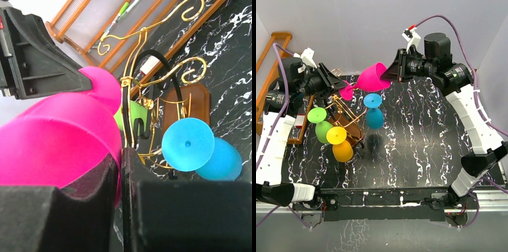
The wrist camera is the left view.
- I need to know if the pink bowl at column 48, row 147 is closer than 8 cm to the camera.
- no
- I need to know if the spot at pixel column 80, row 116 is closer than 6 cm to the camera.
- no
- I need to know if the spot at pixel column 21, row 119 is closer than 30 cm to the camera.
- yes
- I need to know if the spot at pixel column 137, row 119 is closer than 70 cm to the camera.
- yes
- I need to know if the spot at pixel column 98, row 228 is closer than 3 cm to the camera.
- no
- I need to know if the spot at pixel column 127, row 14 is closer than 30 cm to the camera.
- no
